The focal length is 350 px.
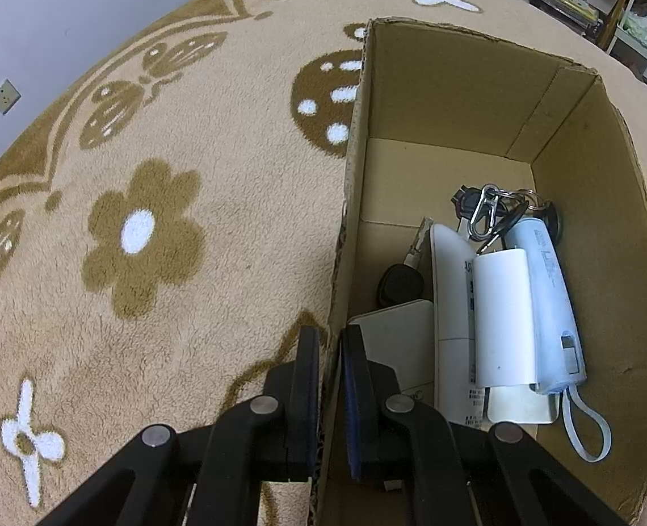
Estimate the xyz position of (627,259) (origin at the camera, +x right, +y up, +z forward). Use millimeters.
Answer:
(150, -1, 125)

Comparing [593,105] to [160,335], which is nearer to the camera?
[593,105]

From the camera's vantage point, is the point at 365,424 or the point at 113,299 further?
the point at 113,299

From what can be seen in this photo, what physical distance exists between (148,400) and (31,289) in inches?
6.19

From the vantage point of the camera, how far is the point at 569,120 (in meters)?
0.171

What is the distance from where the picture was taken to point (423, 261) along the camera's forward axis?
8.07 inches

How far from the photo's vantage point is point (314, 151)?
248mm

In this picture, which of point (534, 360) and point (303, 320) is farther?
point (303, 320)

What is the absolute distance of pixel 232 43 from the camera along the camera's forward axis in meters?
0.308

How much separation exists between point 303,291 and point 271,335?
3.4 centimetres

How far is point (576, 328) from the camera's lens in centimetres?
15.9

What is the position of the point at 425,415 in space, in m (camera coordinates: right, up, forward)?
(0.024, -0.037, 0.077)

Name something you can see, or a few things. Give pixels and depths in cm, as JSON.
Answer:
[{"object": "white charger", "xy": [501, 318], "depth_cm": 14.0}, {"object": "light blue power bank", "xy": [553, 295], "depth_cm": 16.7}, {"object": "black fob", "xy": [399, 283], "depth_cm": 20.7}, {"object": "open cardboard box", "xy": [612, 192], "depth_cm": 13.7}, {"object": "beige flowered blanket", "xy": [152, 226], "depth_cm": 23.9}]

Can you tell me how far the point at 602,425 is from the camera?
118 mm

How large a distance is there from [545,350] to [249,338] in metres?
0.170

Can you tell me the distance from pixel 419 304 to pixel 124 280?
0.200 metres

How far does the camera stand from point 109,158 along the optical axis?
268 millimetres

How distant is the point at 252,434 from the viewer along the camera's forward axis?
0.072 metres
